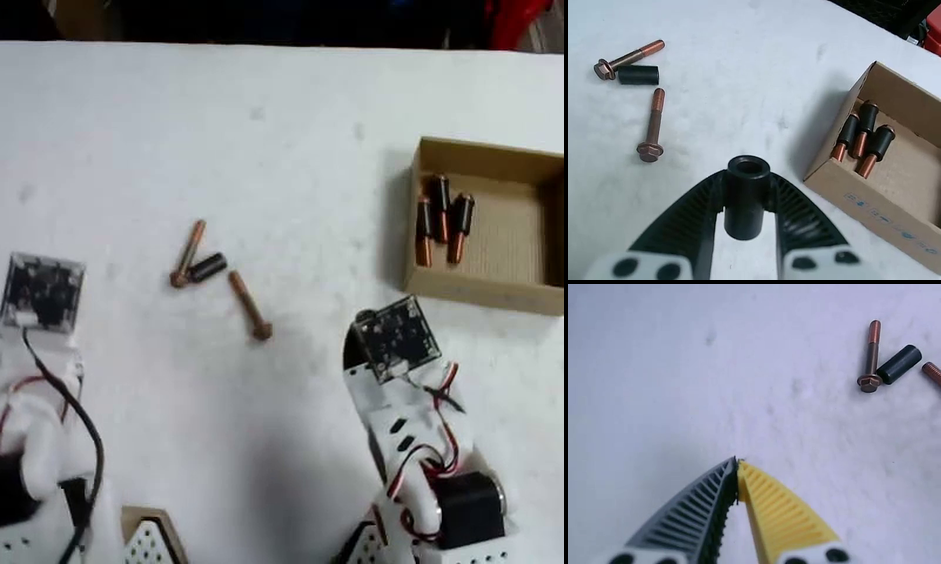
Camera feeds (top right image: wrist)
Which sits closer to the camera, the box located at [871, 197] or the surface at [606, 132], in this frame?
the box located at [871, 197]

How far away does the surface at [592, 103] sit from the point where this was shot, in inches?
9.6 in

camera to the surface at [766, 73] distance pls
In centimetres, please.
30.9 cm

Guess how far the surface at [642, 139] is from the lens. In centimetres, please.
24.0 cm

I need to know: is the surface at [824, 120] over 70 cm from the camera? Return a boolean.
false

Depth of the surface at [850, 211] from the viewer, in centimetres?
22.8 cm

